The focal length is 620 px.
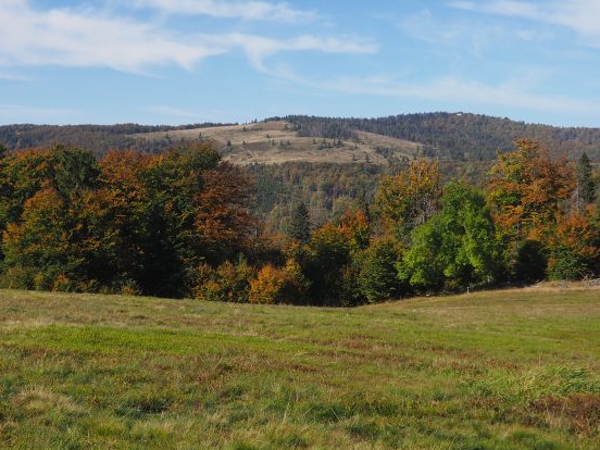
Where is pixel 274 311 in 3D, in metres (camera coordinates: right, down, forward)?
(-1.45, 4.84, 34.30)

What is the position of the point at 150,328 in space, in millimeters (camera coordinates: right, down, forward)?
(-5547, 3854, 22604)

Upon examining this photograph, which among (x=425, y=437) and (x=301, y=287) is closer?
(x=425, y=437)

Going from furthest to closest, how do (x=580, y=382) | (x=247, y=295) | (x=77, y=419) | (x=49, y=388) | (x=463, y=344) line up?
(x=247, y=295), (x=463, y=344), (x=580, y=382), (x=49, y=388), (x=77, y=419)

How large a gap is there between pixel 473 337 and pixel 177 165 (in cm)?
5089

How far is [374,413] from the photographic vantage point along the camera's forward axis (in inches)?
480

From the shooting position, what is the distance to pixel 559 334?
3184 cm

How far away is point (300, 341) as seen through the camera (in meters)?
22.6

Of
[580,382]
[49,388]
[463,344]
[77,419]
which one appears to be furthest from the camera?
[463,344]

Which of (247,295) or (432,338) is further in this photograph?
(247,295)

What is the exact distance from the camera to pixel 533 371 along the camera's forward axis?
17.3m

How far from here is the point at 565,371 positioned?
17.6m

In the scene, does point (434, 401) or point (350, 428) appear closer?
point (350, 428)

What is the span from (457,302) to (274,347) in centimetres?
5006

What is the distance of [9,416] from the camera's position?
9.71 m

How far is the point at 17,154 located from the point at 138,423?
2824 inches

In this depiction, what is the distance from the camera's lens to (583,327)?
115 ft

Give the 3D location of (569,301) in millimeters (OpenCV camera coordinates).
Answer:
(26769, 7678, 62127)

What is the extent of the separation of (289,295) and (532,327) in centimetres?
3902

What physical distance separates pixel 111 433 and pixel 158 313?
1975 cm

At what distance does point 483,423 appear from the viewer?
11995mm

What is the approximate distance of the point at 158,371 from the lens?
14.4m

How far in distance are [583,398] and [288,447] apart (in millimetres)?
8614
